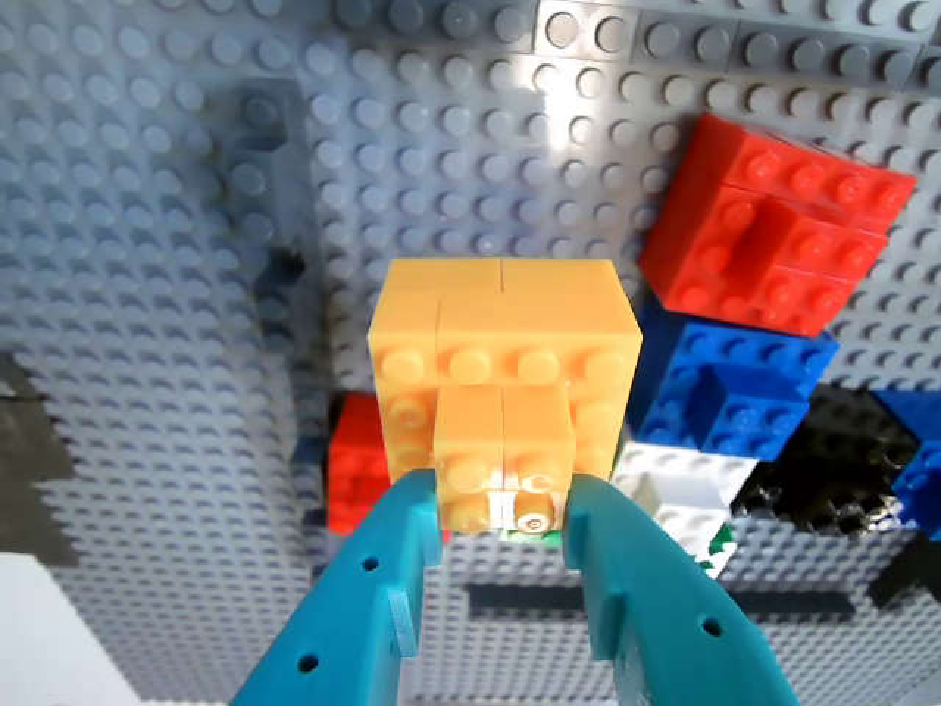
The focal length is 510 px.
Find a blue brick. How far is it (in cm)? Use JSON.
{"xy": [746, 411], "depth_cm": 8.9}
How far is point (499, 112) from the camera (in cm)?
8.7
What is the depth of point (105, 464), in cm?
14.2
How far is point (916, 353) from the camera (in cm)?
11.9
